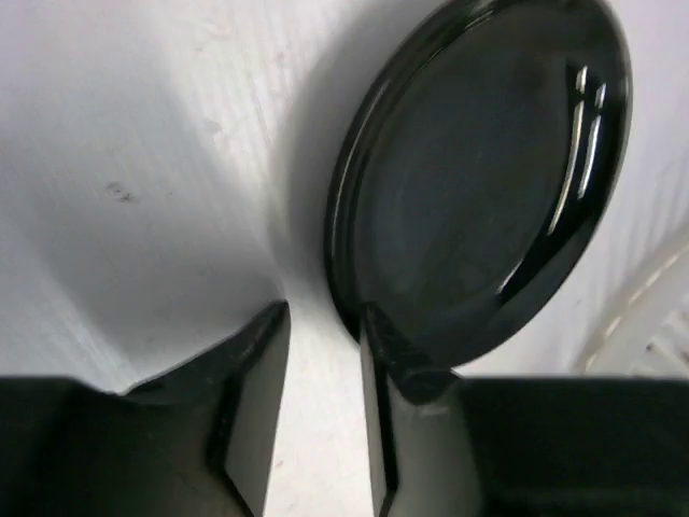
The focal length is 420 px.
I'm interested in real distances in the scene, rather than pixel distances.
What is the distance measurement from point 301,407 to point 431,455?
0.456 ft

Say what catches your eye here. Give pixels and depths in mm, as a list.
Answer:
- black plate [484, 194]: 164 mm

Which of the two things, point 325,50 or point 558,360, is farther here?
point 558,360

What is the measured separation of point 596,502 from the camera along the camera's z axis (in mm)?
29

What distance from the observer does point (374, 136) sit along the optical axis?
12.9cm

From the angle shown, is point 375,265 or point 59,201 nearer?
point 59,201

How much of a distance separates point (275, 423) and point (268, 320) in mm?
31

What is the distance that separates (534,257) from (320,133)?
0.121 metres

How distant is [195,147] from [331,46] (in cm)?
4.7

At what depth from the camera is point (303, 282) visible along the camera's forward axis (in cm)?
14.8

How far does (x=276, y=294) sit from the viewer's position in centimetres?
14.4

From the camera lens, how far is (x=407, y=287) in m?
0.162

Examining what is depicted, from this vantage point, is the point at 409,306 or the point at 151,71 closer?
the point at 151,71

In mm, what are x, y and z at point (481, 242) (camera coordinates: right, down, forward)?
(60, -8, 175)

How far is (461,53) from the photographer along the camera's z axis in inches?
5.16

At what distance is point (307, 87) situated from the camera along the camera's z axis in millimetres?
120

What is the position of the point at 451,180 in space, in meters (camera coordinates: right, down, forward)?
(0.042, -0.030, 0.152)

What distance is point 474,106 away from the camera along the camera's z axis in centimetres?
14.3
